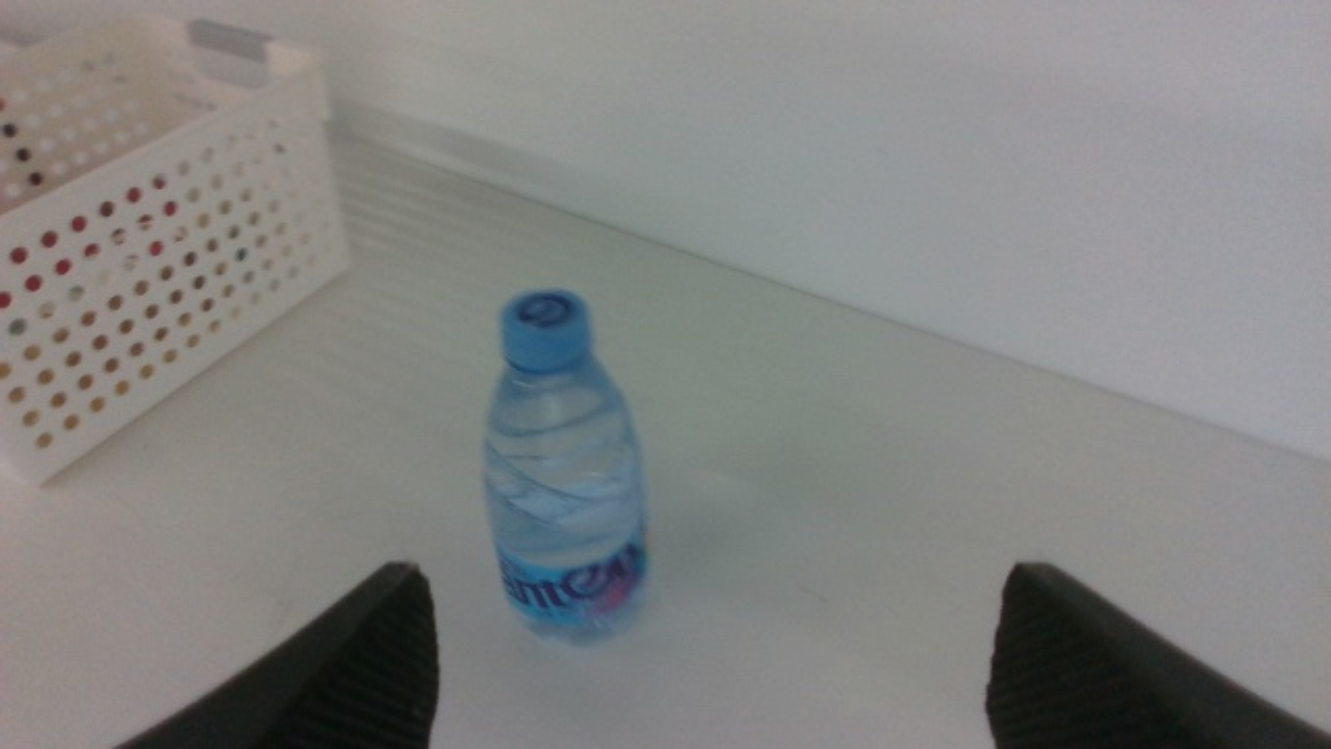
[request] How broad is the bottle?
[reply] 6.1 cm
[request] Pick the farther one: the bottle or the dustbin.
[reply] the dustbin
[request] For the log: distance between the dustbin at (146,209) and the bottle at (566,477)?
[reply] 29.7 cm
